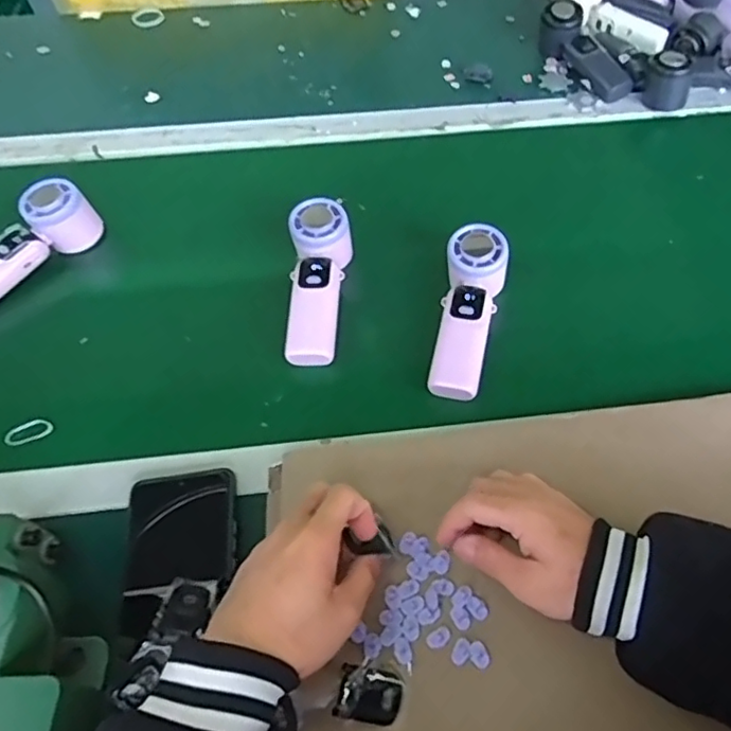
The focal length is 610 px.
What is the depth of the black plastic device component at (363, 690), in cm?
39.2
